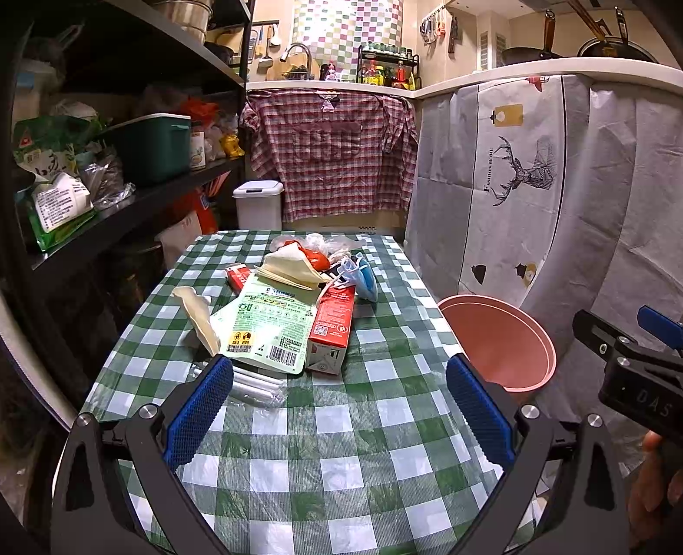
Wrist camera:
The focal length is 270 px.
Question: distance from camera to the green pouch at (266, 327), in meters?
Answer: 0.285 meters

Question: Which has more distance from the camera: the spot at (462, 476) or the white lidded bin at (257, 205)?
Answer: the white lidded bin at (257, 205)

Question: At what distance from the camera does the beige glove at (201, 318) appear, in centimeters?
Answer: 25.5 centimeters

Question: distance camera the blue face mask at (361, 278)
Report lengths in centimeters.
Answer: 35.3 centimeters

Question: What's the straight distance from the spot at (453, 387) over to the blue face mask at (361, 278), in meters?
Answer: 0.259 meters

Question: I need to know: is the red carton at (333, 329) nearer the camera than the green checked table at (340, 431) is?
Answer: no

